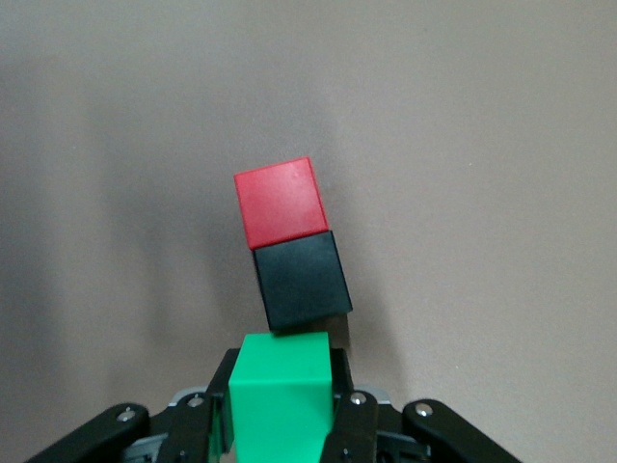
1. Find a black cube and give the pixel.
<301, 280>
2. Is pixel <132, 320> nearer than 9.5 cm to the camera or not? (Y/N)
N.
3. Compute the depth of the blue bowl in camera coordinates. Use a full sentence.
I don't see any blue bowl in this image.
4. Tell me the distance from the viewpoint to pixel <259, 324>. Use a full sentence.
The z-distance from the camera to pixel <259, 324> is 18.2 cm.
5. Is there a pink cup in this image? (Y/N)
N.
